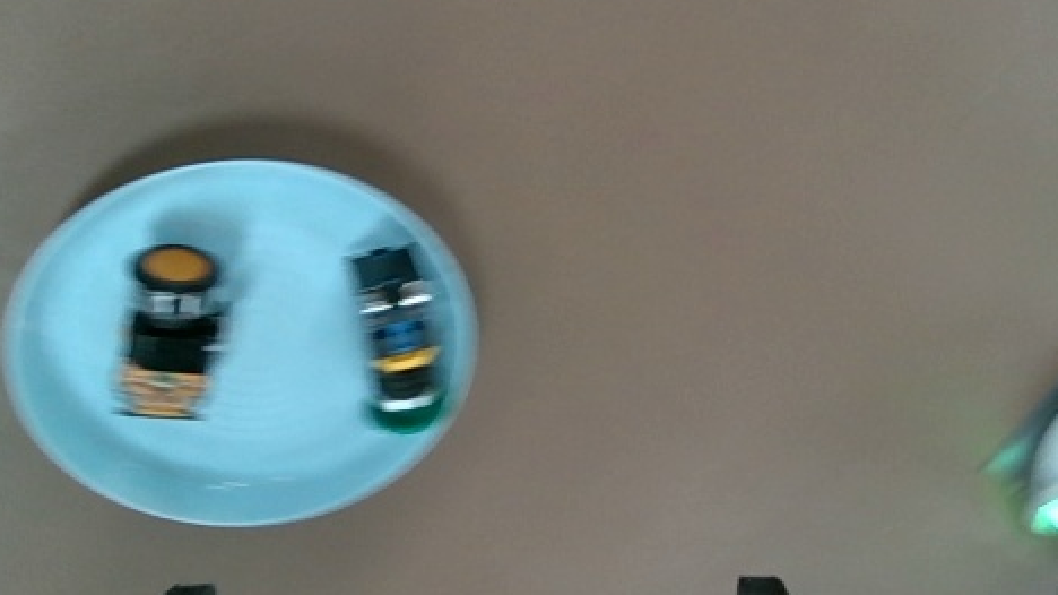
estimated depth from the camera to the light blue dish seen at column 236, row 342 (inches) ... 15.1
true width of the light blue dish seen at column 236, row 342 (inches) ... 7.5
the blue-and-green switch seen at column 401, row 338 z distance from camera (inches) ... 14.2
